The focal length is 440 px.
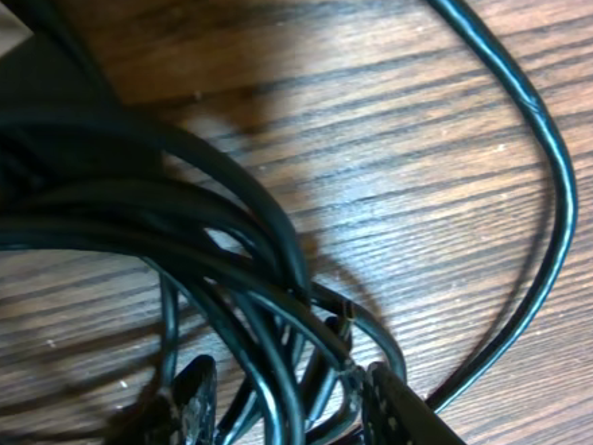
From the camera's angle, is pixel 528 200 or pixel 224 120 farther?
pixel 528 200

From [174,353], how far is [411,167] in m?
0.076

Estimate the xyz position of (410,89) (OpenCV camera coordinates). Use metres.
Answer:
(0.023, -0.027, 0.088)

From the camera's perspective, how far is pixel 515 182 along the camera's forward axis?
0.107 meters

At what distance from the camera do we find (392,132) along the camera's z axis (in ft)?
0.305

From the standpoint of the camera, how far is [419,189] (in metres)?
0.102

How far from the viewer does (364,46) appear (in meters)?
0.082

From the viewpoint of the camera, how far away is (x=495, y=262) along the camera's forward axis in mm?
121

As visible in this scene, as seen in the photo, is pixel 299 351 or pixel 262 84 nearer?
pixel 262 84

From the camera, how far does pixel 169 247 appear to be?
3.38 inches

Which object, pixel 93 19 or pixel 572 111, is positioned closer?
pixel 93 19

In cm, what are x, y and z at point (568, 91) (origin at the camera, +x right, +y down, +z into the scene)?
(6.0, -2.9, 9.6)

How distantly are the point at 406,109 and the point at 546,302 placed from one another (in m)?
0.086

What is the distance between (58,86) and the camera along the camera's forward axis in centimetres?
7.3

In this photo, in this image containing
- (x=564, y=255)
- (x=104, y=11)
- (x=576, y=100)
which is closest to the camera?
(x=104, y=11)

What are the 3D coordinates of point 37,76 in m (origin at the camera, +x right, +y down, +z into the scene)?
(-0.042, -0.024, 0.071)

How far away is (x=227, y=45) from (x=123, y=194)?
33mm

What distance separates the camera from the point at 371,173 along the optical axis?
0.097 metres

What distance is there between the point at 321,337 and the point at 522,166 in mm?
63

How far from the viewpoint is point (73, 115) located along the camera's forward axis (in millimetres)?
70

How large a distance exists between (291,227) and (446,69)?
4.5cm

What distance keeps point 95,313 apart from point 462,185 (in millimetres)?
93

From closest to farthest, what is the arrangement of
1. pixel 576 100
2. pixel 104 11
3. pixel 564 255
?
pixel 104 11 → pixel 576 100 → pixel 564 255
